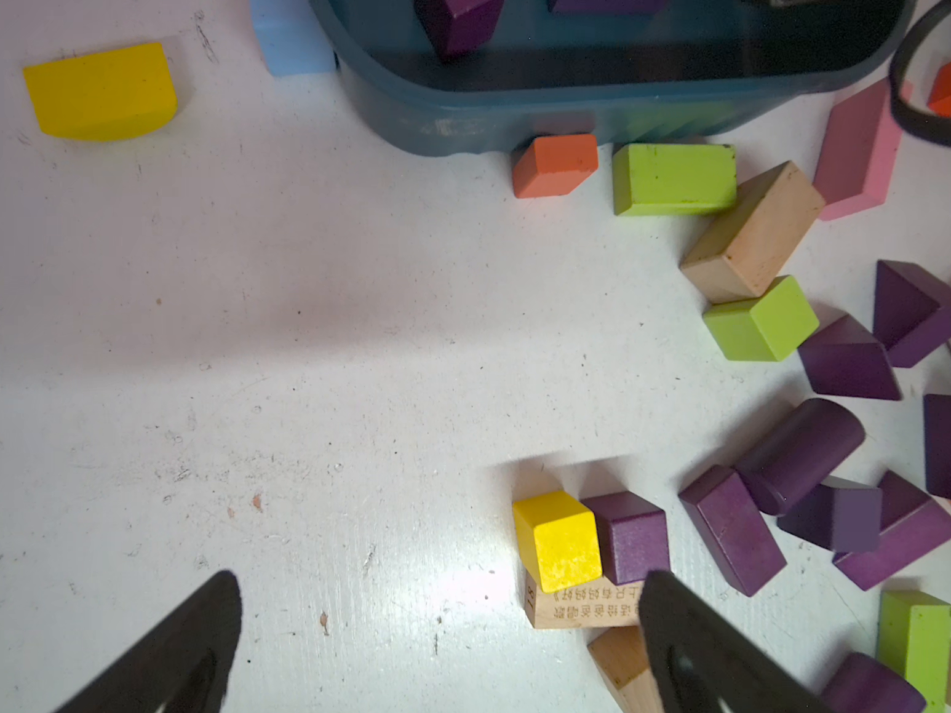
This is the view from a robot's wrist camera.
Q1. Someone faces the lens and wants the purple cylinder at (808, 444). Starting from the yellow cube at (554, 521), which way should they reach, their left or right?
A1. left

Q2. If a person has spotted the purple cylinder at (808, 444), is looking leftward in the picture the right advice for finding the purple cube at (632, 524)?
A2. yes

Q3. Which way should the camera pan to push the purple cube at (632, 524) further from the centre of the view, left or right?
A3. left

